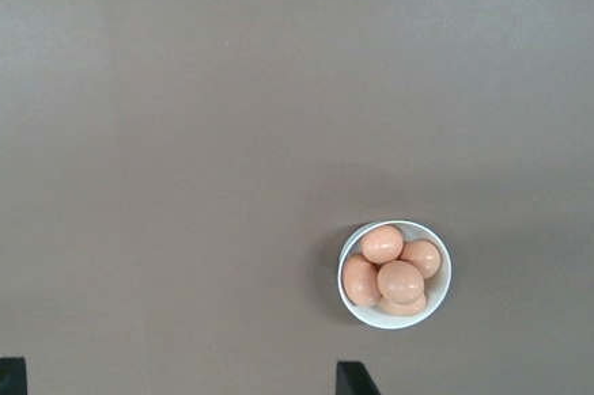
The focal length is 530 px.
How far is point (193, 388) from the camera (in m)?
0.615
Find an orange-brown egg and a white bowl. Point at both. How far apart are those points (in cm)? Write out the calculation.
Orange-brown egg: pixel (358, 273), depth ≈ 54.6 cm
White bowl: pixel (373, 315), depth ≈ 55.4 cm
Offset across the image ≈ 5.0 cm
Depth offset = 55.4 − 54.6 = 0.8 cm
Total distance = √(offset across the image² + depth offset²) = √(5.0² + 0.8²) = 5.1 cm
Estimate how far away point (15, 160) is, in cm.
56.8
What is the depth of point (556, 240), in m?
0.583
